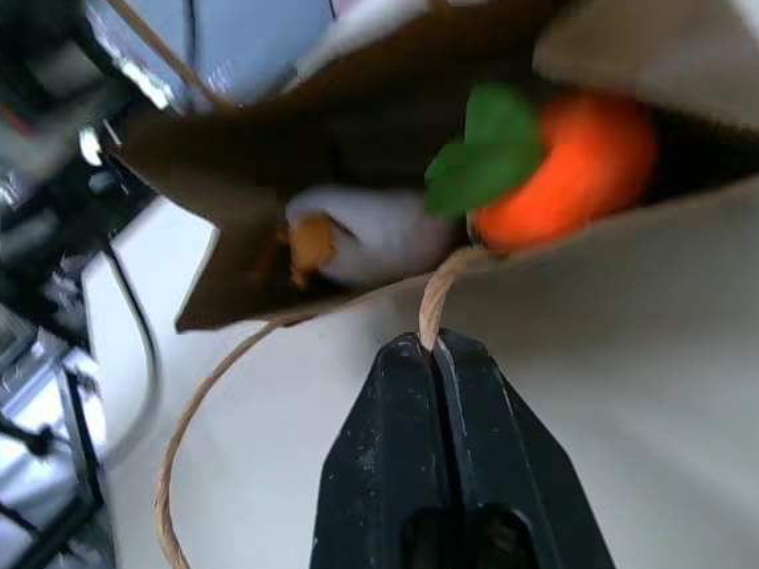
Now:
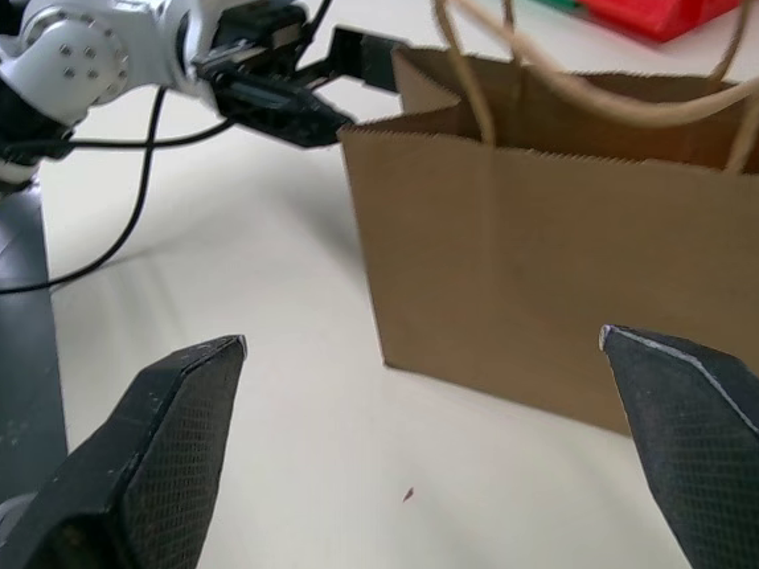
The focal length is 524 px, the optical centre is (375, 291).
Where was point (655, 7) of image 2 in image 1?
out of view
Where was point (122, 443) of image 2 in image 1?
on the gripper
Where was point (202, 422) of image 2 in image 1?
on the gripper
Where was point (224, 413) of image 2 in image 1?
on the gripper
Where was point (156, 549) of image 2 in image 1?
on the gripper
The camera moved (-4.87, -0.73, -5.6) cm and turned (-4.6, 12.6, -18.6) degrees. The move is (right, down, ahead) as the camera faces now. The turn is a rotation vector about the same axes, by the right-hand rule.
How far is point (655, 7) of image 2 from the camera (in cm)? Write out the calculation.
Same point in image 1: out of view, so can't triangulate
Depth: about 45.5 cm
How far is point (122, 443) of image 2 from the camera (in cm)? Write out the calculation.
Same point in image 1: it moves with the camera, so can't triangulate
Depth: about 6.2 cm
